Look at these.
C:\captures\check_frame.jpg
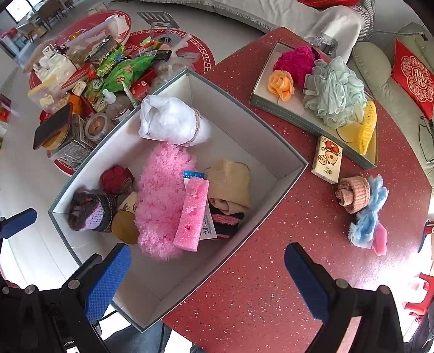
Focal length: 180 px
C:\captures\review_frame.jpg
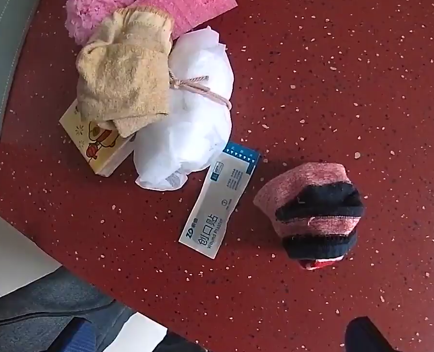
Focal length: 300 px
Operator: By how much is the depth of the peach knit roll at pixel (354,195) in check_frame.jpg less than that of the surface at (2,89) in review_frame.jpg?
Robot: 0.044 m
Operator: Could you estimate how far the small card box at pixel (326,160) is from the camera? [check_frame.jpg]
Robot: 0.282 m
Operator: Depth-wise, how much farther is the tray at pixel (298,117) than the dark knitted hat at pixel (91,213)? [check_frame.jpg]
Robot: 0.100 m
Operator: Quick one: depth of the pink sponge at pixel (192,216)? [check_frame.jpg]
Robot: 0.165 m
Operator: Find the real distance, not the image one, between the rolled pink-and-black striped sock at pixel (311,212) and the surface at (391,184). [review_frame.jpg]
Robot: 0.105 m
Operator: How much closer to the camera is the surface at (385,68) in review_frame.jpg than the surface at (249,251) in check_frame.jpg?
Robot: 0.043 m
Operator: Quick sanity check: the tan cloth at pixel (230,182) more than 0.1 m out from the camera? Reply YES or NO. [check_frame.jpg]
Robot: YES
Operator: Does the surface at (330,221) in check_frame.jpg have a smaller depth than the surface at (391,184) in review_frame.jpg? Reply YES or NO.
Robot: NO
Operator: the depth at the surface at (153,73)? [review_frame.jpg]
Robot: 0.166 m
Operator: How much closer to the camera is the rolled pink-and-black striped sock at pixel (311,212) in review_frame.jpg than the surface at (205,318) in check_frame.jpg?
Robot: 0.073 m
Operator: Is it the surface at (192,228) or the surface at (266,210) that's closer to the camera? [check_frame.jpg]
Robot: the surface at (192,228)
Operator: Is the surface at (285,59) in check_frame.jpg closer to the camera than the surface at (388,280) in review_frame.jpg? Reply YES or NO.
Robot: NO
